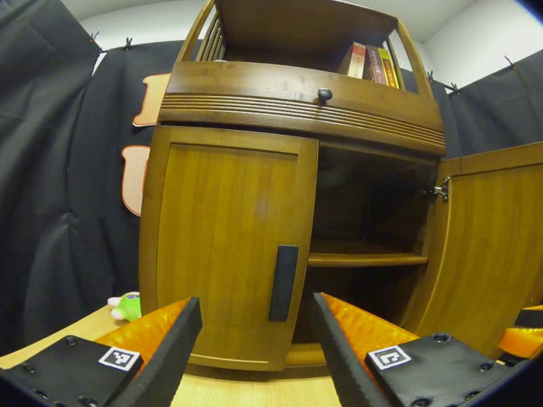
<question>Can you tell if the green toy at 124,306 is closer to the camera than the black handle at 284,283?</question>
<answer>No.</answer>
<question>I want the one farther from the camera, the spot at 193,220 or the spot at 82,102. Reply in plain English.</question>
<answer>The spot at 82,102 is further away.</answer>
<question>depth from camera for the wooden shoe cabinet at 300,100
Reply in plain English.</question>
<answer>Roughly 37.9 cm from the viewpoint.</answer>
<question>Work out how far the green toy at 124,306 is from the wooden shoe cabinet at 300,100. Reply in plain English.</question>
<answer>75.1 cm or so.</answer>
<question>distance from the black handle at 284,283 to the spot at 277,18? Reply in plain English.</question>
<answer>Roughly 86.2 cm.</answer>
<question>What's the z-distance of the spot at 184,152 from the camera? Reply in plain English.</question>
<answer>Maybe 36.6 cm.</answer>
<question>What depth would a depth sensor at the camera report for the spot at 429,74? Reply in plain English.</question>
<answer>98.6 cm or so.</answer>
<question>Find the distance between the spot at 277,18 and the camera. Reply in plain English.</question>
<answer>It's 55.4 cm away.</answer>
